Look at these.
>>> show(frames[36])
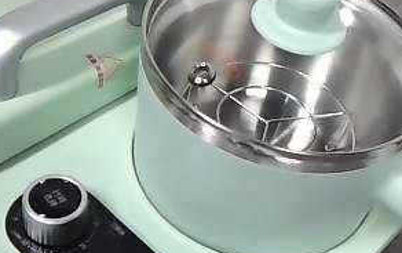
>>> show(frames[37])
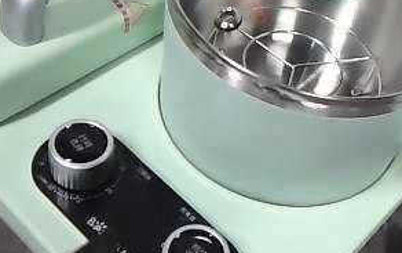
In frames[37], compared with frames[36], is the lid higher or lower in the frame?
higher
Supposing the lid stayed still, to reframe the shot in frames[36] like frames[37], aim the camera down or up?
down
